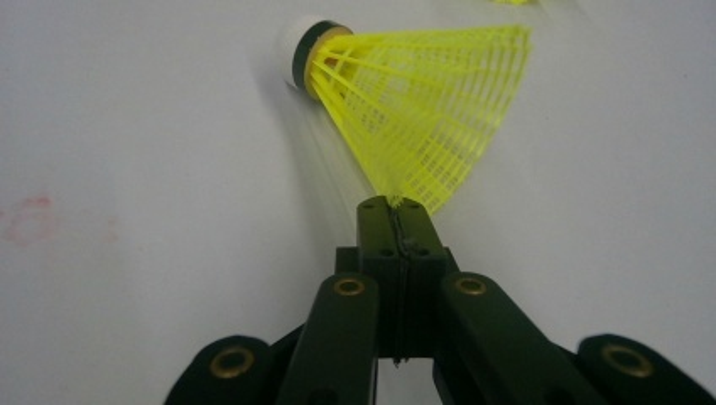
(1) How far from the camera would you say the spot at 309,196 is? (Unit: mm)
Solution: 130 millimeters
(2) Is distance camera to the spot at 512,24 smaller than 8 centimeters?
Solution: Nope
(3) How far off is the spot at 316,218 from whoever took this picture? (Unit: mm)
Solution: 127 millimeters
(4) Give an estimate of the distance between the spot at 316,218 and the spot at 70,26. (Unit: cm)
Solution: 12.0 centimeters
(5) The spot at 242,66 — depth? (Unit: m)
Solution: 0.145 meters
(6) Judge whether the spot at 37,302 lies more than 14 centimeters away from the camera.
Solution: Nope
